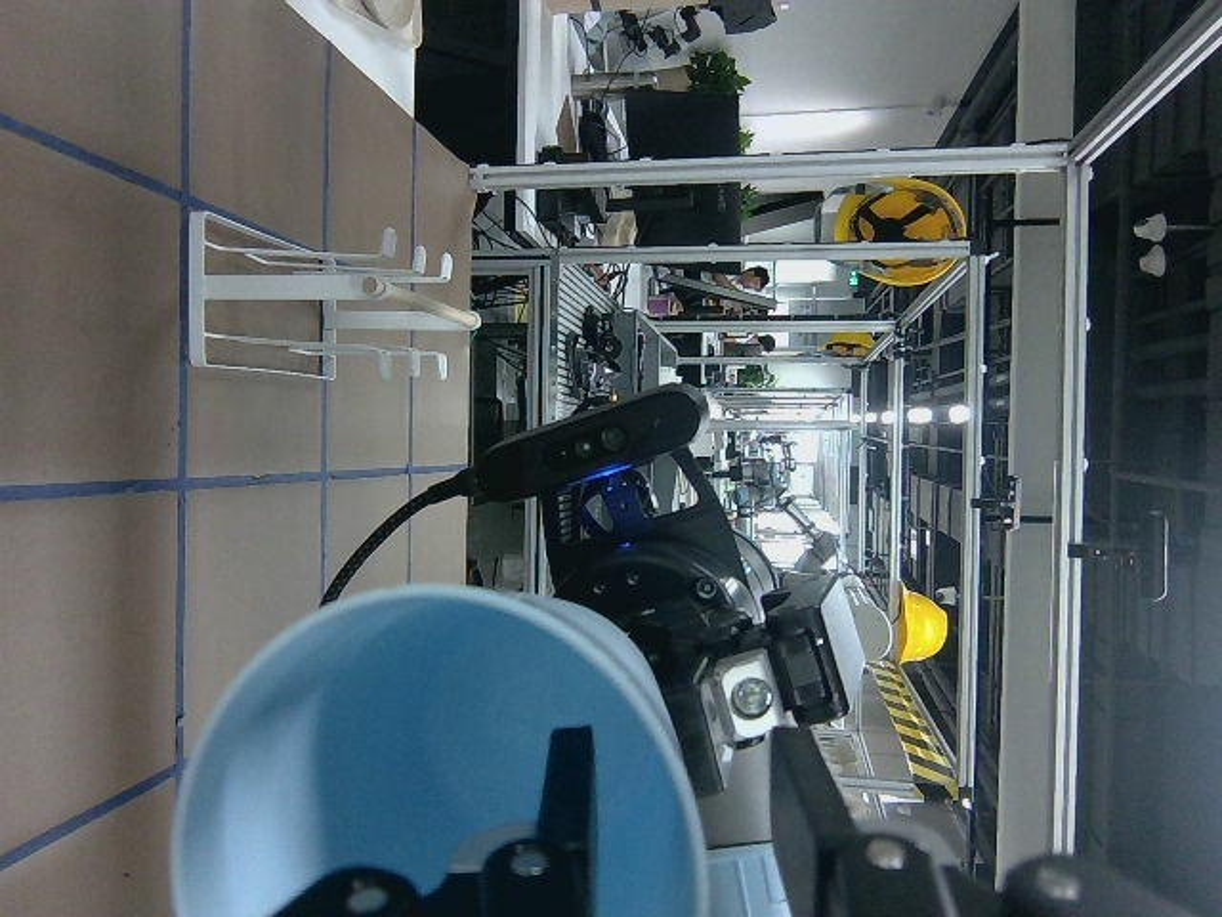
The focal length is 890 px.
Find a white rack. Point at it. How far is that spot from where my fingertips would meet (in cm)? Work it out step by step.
Where the fingertips would meet: at (685, 779), depth ≈ 16.0 cm
White rack: at (329, 277), depth ≈ 72.7 cm
Forward = object depth − fingertip depth = 72.7 − 16.0 = 56.7 cm
Right of the fingertips ≈ -24.8 cm
Down from the fingertips ≈ -20.9 cm
Straight-line distance = √(forward² + right² + down²) = √(56.7² + (-24.8)² + (-20.9)²) = 65.3 cm
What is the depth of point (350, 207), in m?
1.024
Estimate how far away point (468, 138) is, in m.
2.117
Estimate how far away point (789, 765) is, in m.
0.141
